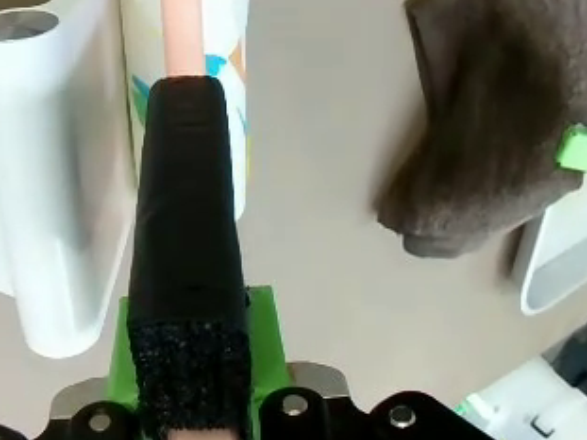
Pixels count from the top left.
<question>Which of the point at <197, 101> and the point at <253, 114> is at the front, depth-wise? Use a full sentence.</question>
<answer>Weighing the point at <197, 101> against the point at <253, 114> for camera distance, the nearer is the point at <197, 101>.</answer>
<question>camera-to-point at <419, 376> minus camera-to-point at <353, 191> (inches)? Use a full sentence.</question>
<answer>Seen from the camera, the point at <419, 376> lies further off than the point at <353, 191> by about 7.0 inches.</answer>
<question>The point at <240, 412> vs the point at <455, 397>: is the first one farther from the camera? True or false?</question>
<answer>false</answer>
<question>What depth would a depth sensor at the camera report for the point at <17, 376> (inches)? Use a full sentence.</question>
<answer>As far as I can tell, the point at <17, 376> is 12.5 inches from the camera.</answer>
